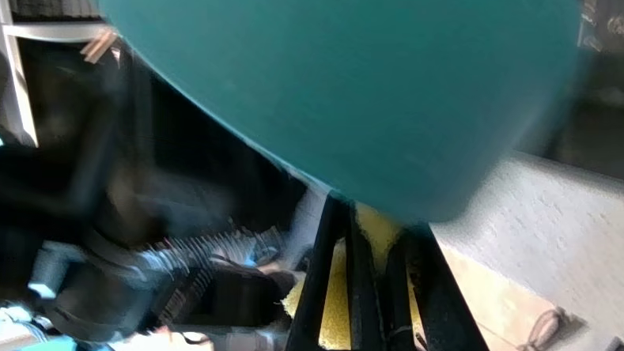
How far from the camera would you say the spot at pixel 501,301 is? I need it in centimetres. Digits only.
159.8
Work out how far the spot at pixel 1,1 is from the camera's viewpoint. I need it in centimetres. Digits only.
116.8
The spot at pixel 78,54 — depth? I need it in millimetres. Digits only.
1249
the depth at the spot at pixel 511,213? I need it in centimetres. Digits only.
40.7
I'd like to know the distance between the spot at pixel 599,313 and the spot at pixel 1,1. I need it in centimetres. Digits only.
129.9
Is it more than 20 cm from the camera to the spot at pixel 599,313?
yes
